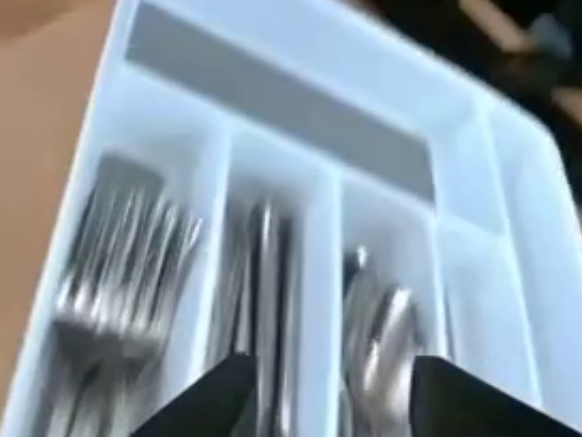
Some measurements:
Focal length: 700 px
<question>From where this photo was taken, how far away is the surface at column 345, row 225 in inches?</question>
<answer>About 14.1 inches</answer>
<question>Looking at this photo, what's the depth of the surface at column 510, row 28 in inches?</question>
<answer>About 26.7 inches</answer>
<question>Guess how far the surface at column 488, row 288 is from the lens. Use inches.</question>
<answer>About 15.4 inches</answer>
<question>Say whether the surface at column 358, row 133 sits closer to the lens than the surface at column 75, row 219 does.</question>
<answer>No</answer>
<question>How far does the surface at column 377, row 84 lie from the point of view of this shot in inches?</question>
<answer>About 17.9 inches</answer>
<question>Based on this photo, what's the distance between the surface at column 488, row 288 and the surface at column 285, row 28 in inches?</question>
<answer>About 7.5 inches</answer>
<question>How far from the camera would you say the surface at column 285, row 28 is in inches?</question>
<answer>About 16.6 inches</answer>
